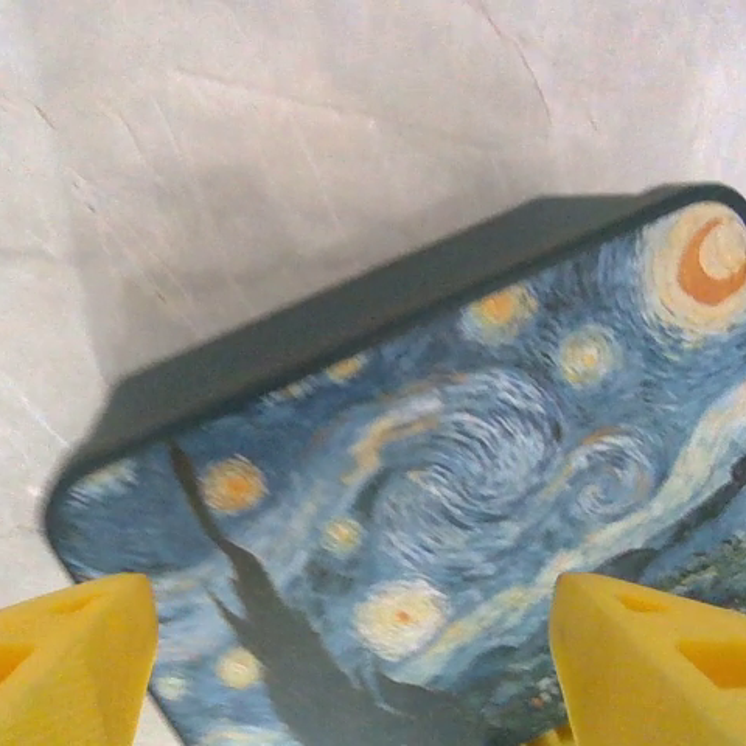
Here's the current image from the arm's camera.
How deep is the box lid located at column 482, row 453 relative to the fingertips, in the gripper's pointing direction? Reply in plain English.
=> Projected onto the approach axis, the distance from the fingertips to the box lid located at column 482, row 453 comes to 51mm.
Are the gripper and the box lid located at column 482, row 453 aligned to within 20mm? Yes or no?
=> no
